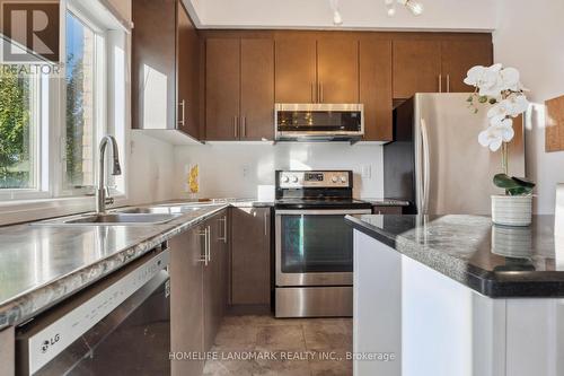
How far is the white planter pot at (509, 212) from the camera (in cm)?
103.8
